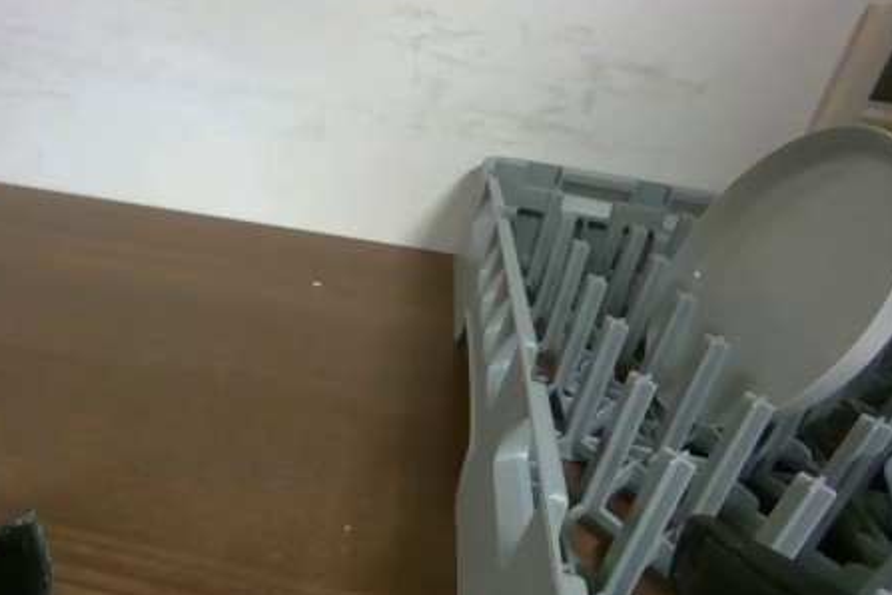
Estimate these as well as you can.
What advance is still needed to bring the fingertips level with the white round plate at [807, 248] (centimeters)? Round it.
=> 28 cm
In which lateral direction, left or right, does the white round plate at [807, 248] sit relative to the gripper?
=> right
